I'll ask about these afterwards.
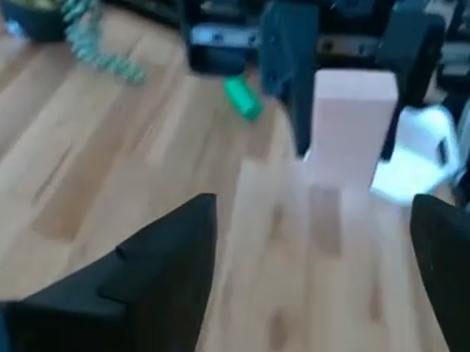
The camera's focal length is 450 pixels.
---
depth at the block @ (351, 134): 18.0 centimeters.
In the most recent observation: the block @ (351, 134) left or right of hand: Right.
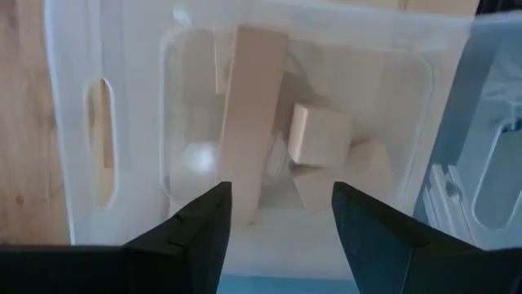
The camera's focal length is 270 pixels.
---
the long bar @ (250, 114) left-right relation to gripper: Left.
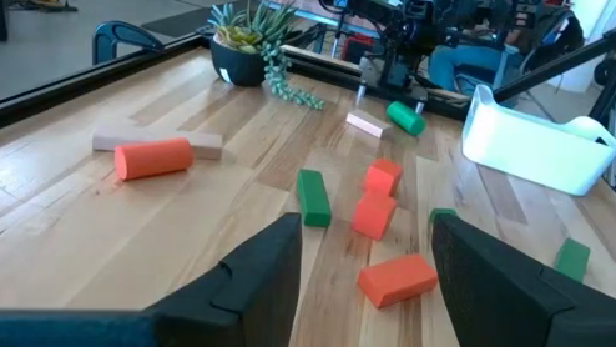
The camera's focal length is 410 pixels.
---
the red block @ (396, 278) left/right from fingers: 3.5 centimeters to the right.
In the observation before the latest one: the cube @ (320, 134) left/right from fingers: 2.2 centimeters to the right.
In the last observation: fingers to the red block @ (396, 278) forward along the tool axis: 16.6 centimeters.
